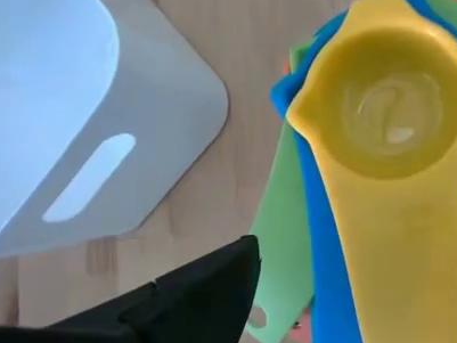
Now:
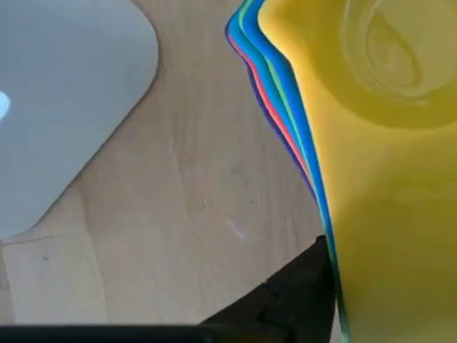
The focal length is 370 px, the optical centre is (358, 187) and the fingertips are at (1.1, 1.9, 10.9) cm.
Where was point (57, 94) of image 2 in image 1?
[160, 136]
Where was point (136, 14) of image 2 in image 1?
[214, 80]
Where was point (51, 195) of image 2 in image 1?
[150, 205]
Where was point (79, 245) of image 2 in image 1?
[164, 242]
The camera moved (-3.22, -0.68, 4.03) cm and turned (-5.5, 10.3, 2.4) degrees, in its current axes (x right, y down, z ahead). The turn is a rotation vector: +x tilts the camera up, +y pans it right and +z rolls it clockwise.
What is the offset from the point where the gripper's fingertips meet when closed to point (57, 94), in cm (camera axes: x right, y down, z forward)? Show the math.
Match in image 1: (160, 136)
Lens distortion: small
With the camera's turn undone = (160, 136) rotated by (5.5, -10.3, -2.4) degrees = (56, 101)
Parallax in y = 101 - 94 = 7 px, too small to triangulate
Depth by eye ≈ 12.0 cm
Right of the camera ≈ -9.9 cm
Down from the camera ≈ -3.1 cm
From the fingertips = (right, down, depth) - fingertips = (-9.9, -3.1, 12.0) - (1.1, 1.9, 10.9) = (-11.0, -5.0, 1.1) cm
Between the fingers? no
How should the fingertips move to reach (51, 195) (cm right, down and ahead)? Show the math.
Match in image 1: (150, 205)
Lens distortion: small
With the camera's turn undone = (150, 205) rotated by (5.5, -10.3, -2.4) degrees = (52, 181)
Parallax in y = 181 - 195 = -14 px
Pixels from centre = 181 - 187 = -6 px
Depth = (focal length × move down - pixels from centre × move ahead) / parallax = (370 × (-0.68) - (-6) × 4.03) / (-14) = (-251.6 - (-24.18)) / (-14) = -227.42 / (-14) = 16.2 cm
Right of the camera ≈ -13.6 cm
Down from the camera ≈ 0.4 cm
From the fingertips = (right, down, depth) - fingertips = (-13.6, 0.4, 16.2) - (1.1, 1.9, 10.9) = (-14.7, -1.5, 5.3) cm
Between the fingers? no
